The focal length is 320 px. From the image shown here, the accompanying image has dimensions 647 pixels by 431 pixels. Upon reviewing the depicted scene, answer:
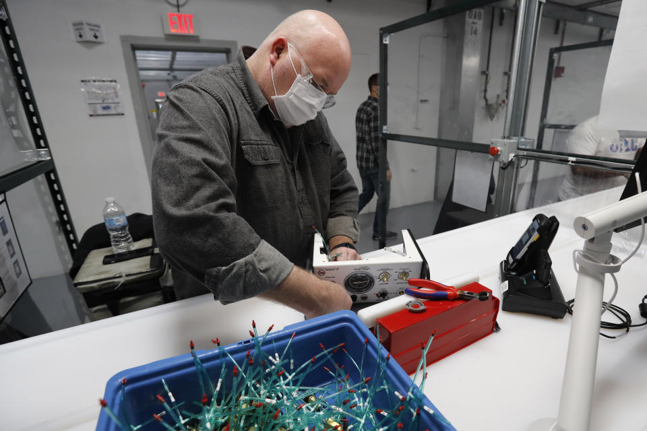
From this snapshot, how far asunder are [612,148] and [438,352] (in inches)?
78.9

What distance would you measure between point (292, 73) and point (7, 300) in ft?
4.21

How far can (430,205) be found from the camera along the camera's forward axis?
4.02 meters

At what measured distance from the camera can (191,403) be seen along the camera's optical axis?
0.43 m

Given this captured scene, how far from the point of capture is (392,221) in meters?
3.67

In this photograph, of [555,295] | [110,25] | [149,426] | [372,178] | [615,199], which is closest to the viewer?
[149,426]

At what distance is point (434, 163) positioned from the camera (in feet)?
12.8

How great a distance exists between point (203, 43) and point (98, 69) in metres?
0.79

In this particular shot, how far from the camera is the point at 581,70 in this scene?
302cm

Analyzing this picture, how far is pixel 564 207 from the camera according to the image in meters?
1.25

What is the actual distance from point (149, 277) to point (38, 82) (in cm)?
200

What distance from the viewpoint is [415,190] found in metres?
3.95

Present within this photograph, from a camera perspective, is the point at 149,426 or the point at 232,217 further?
the point at 232,217

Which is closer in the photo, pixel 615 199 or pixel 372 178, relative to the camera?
pixel 615 199

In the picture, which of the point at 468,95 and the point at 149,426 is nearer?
the point at 149,426

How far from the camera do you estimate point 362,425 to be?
15.2 inches

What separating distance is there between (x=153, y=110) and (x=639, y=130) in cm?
368

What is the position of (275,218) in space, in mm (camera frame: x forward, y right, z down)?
(894, -135, 8)

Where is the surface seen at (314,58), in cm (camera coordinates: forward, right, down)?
(79, -2, -39)

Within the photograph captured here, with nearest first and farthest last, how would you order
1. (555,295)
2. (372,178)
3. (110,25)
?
(555,295), (110,25), (372,178)

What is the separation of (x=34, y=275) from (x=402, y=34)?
367cm

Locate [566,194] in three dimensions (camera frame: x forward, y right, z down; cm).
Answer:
(153, 116, -10)

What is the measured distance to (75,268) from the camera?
133cm
